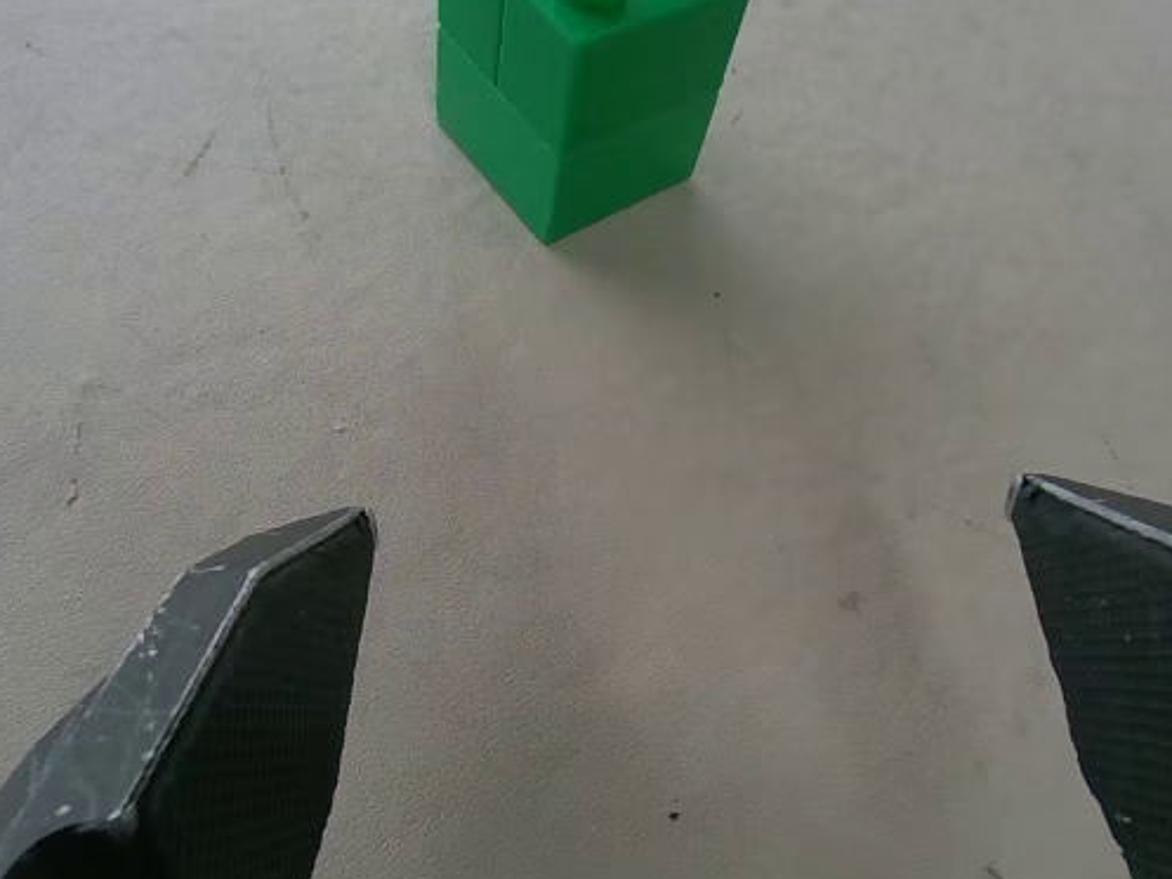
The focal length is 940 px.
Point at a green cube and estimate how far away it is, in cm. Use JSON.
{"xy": [590, 62], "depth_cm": 13.0}
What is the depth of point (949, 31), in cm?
21.9
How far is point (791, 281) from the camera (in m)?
0.170
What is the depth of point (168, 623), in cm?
7.0
